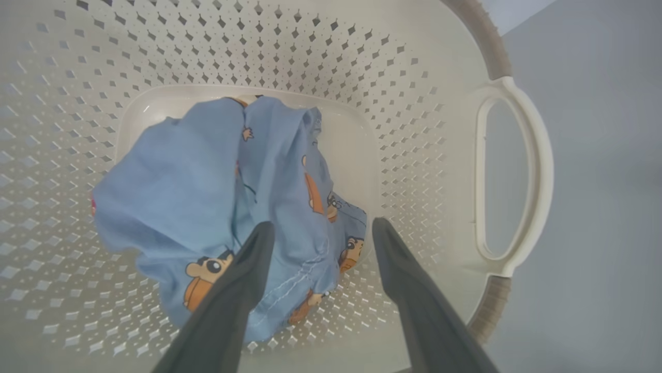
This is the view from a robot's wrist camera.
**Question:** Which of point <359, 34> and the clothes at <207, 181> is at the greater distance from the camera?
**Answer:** Point <359, 34>

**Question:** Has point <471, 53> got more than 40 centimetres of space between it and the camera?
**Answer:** No

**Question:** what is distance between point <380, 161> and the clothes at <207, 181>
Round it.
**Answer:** Approx. 17 centimetres

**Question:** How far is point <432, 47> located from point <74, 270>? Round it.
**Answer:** Approx. 26 centimetres

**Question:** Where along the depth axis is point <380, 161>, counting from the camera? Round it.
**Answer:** Approx. 25 centimetres

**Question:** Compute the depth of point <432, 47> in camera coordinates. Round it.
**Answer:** Approx. 16 centimetres

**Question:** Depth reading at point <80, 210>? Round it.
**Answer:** Approx. 15 centimetres

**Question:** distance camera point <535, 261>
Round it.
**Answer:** Approx. 29 centimetres

